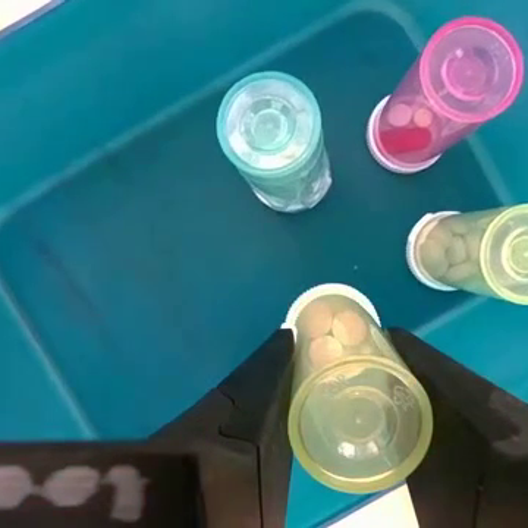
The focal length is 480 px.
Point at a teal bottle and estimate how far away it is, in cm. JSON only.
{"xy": [272, 135], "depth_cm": 10.0}
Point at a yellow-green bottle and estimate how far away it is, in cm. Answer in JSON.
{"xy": [357, 407], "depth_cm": 7.5}
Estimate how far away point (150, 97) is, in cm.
15.0
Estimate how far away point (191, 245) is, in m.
0.162
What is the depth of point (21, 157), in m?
0.146
